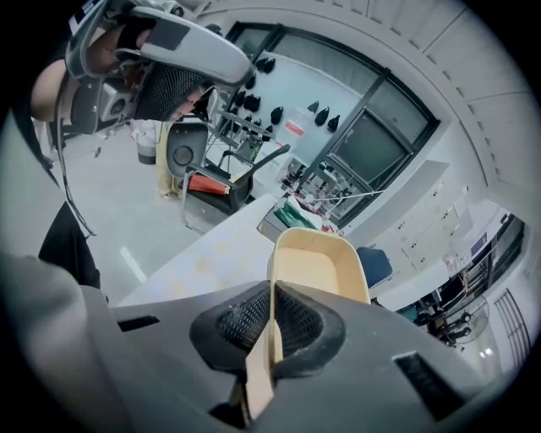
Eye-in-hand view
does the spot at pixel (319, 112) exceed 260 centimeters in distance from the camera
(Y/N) N
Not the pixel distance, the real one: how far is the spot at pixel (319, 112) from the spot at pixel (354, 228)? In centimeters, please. 185.0 centimeters
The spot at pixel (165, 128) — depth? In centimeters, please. 78.3 centimeters
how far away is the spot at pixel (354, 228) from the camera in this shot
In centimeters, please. 176.3 centimeters
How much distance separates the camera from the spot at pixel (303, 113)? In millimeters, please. 1153 millimeters
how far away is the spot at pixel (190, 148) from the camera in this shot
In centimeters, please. 100.0 centimeters
